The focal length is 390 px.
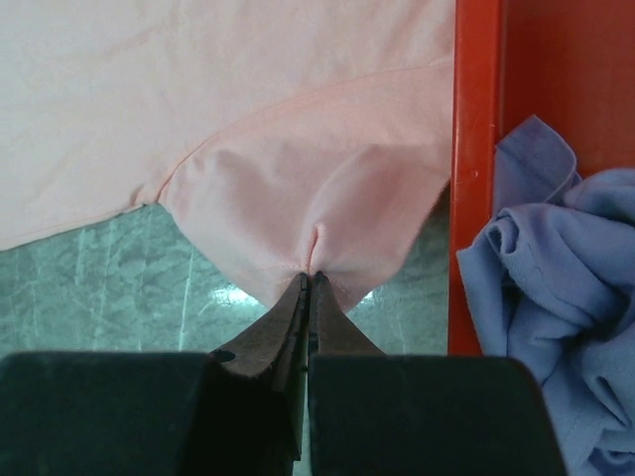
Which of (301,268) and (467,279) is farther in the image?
(301,268)

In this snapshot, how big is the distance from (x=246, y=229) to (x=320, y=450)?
0.188 m

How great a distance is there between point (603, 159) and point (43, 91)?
37.4 cm

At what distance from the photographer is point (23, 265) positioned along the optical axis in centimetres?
33.6

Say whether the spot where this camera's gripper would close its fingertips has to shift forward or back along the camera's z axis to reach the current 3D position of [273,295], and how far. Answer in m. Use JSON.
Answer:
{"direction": "forward", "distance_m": 0.036}

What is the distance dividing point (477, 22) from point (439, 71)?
0.076 m

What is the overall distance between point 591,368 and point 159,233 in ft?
0.862

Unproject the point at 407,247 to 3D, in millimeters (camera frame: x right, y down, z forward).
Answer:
(37, 5, 175)

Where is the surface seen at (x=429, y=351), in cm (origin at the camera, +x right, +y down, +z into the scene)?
(6.1, 6.8, 23.0)

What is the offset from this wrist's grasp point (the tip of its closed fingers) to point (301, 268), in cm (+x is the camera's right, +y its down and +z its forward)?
(-0.4, -0.6, 0.3)

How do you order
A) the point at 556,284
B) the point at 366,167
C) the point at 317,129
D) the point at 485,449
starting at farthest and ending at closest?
the point at 317,129 > the point at 366,167 > the point at 556,284 > the point at 485,449

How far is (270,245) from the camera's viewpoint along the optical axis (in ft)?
0.625

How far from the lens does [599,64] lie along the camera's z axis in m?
0.177

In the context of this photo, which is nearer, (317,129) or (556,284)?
(556,284)

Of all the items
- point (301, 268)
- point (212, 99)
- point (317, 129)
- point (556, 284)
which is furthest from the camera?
point (212, 99)

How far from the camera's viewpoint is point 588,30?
17.6 centimetres

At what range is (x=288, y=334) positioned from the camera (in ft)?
0.291

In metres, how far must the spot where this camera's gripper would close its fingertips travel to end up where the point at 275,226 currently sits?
0.064

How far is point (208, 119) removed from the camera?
253mm

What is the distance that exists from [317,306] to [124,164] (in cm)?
23.7

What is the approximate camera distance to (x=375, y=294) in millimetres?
235

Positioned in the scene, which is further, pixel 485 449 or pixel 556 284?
pixel 556 284

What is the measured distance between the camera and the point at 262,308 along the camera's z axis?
0.862 ft

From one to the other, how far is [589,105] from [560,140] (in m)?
0.022

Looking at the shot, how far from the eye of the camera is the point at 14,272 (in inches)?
13.44

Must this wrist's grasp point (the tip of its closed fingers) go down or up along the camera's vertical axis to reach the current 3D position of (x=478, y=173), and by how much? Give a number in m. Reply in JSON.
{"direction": "up", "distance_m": 0.040}

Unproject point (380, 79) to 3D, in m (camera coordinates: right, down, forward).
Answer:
(0.030, -0.085, 0.211)
